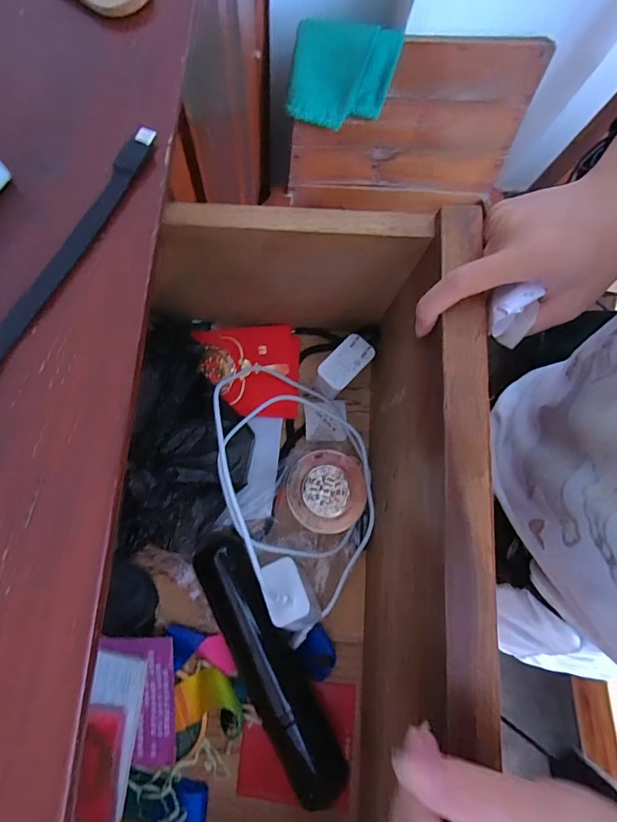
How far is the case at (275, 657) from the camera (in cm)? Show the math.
Endpoints: (208, 540), (335, 803)
Real size ≈ 23.2 cm
Size in the image = √((335 - 208)² + (803 - 540)²) = 292 px
Focal length ≈ 410 px
Distance = focal length × real size / size in the image = 410 × 23.2 / 292 = 32.6 cm
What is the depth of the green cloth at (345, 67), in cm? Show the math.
Endpoints: (352, 21), (334, 130)
Real size ≈ 19.0 cm
Size in the image = √((352 - 334)² + (130 - 21)²) = 110 px
Distance = focal length × real size / size in the image = 410 × 19.0 / 110 = 70.8 cm
